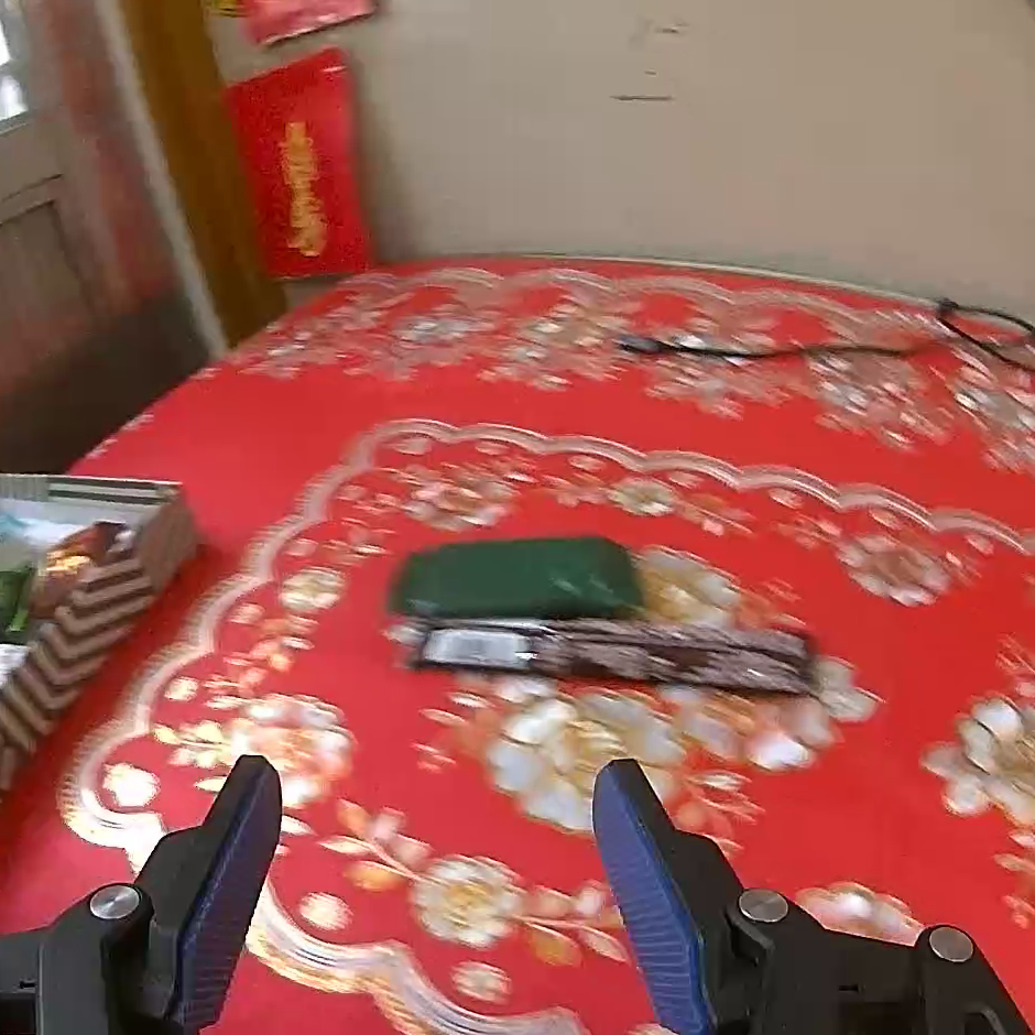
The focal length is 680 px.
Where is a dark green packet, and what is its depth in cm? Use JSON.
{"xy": [488, 575], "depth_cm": 25.7}
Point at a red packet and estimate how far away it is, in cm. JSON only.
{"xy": [292, 112], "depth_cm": 56.8}
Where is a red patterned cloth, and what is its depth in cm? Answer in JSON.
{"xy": [763, 490], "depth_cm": 28.3}
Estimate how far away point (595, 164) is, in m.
0.50
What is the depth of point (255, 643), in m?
0.27
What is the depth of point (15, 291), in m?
0.52
